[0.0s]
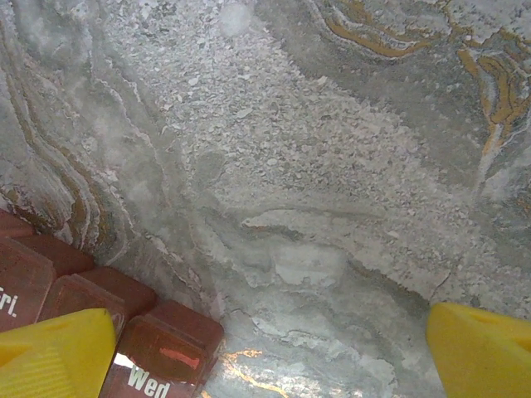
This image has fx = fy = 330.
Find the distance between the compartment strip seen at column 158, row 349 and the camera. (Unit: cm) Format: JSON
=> {"answer_cm": 9.9}
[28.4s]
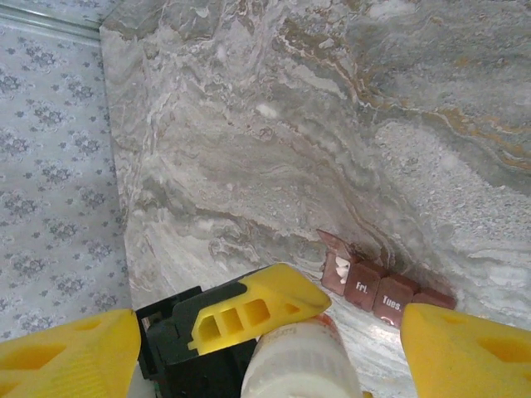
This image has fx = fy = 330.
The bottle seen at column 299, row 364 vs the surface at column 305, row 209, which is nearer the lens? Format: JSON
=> {"answer": "bottle seen at column 299, row 364"}
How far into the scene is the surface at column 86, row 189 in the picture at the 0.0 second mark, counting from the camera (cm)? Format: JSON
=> {"answer_cm": 12.8}
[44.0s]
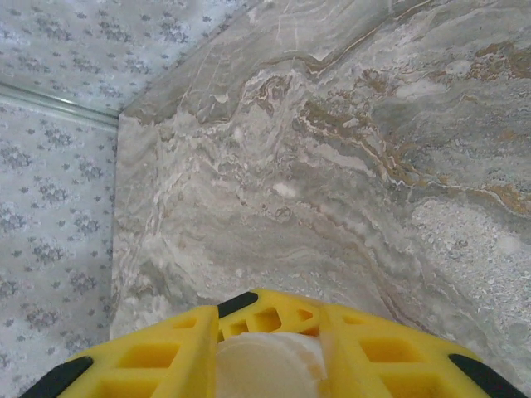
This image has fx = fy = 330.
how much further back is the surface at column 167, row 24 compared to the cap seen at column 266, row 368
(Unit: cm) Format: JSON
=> {"answer_cm": 39.4}
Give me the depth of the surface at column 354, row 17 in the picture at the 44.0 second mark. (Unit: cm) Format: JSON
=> {"answer_cm": 31.5}
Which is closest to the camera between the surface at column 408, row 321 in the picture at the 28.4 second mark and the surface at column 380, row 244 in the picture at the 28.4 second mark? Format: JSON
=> {"answer": "surface at column 408, row 321 in the picture at the 28.4 second mark"}
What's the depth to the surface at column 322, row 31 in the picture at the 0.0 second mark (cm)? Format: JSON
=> {"answer_cm": 11.2}
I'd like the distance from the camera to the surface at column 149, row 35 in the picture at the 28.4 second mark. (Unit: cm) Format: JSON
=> {"answer_cm": 52.6}
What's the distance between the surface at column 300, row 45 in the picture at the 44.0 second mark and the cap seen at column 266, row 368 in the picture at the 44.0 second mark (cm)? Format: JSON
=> {"answer_cm": 35.1}
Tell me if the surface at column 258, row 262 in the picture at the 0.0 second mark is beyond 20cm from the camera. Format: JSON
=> {"answer": false}
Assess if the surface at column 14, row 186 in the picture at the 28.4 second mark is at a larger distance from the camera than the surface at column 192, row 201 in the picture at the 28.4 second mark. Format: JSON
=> {"answer": true}
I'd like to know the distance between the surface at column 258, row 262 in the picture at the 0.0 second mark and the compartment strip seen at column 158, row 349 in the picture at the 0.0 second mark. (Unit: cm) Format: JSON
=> {"answer_cm": 4.2}
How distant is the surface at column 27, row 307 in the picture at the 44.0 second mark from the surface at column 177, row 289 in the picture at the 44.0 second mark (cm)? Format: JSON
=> {"answer_cm": 31.6}
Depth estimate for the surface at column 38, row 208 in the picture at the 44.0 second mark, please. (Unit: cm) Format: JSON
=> {"answer_cm": 60.2}
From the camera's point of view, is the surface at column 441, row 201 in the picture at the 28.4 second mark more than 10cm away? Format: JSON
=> {"answer": true}
